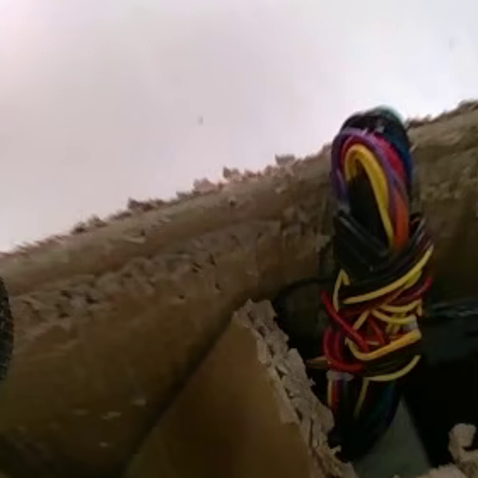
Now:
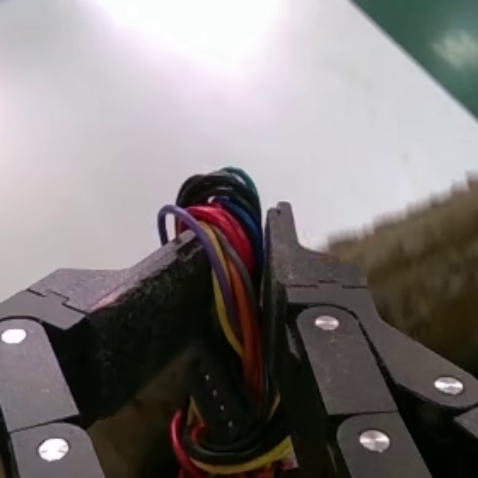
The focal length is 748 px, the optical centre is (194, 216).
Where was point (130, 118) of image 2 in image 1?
out of view
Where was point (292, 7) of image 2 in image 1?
out of view
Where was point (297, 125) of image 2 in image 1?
out of view
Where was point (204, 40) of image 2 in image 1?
out of view
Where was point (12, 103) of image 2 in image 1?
out of view
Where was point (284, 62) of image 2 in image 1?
out of view
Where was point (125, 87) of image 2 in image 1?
out of view
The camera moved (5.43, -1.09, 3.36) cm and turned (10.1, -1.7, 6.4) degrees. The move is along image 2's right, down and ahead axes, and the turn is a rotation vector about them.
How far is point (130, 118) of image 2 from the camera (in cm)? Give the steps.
Match in image 1: out of view, so can't triangulate
Depth ≈ 74.2 cm
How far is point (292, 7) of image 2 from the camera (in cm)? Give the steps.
Match in image 1: out of view, so can't triangulate
Depth ≈ 81.8 cm
